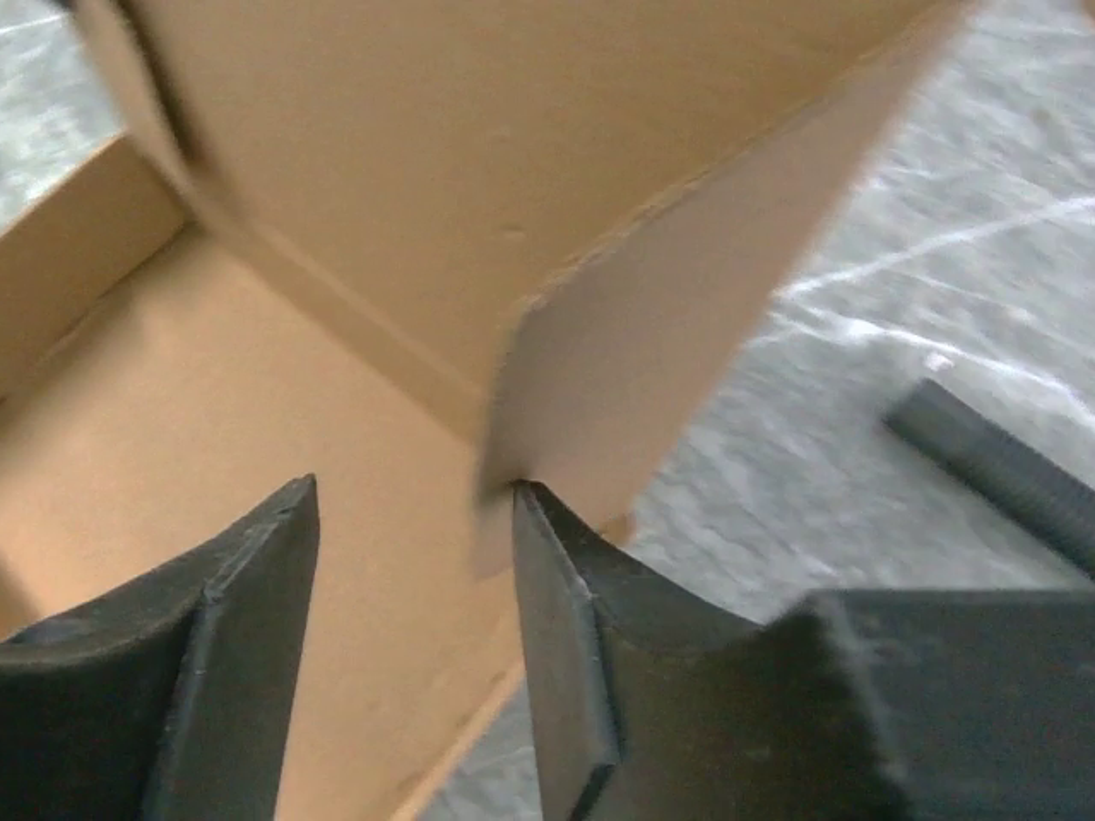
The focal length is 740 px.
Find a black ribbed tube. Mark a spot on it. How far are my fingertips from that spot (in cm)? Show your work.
Where the fingertips would meet: at (415, 500), depth ≈ 14.9 cm
Black ribbed tube: at (1023, 488), depth ≈ 26.6 cm
Forward = object depth - fingertip depth = 26.6 - 14.9 = 11.7 cm
Right of the fingertips ≈ 21.6 cm
Down from the fingertips ≈ 1.1 cm
Distance = sqrt(forward^2 + right^2 + down^2) = sqrt(11.7^2 + 21.6^2 + 1.1^2) = 24.6 cm
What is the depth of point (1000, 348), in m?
0.305
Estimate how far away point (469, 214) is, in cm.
20.6
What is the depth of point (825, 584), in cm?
27.9
